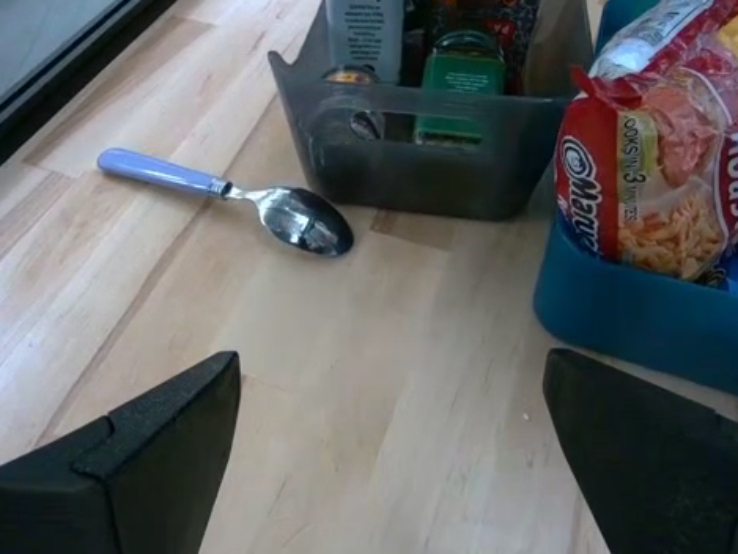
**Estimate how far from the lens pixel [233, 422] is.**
Estimated at 4.0 in.

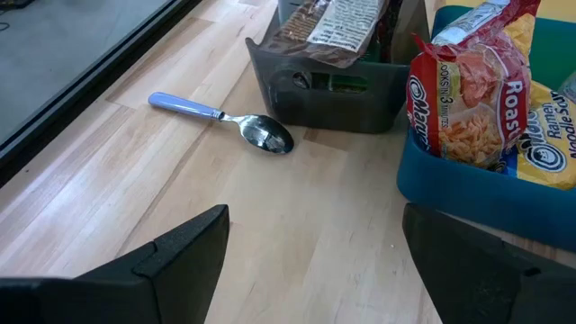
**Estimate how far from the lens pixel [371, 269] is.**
Estimated at 7.9 in.

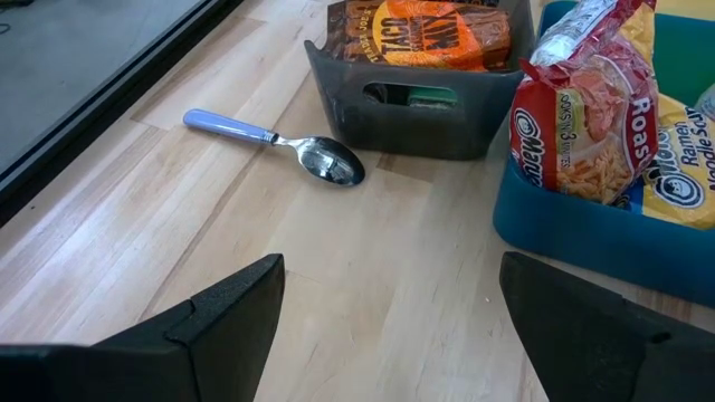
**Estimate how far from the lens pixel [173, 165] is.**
Estimated at 10.9 in.

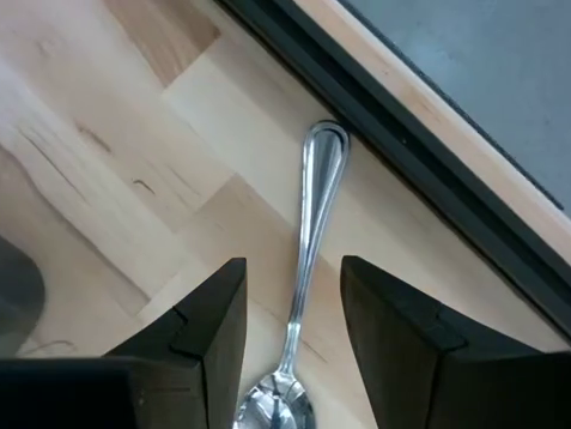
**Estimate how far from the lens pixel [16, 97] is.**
Estimated at 7.4 in.

